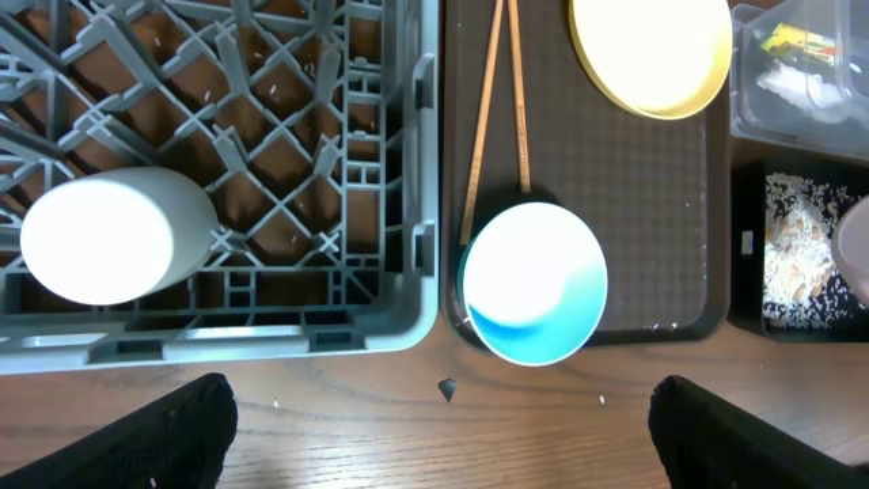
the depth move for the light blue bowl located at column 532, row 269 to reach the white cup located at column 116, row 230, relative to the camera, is closer
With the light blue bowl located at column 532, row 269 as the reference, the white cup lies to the left in the picture.
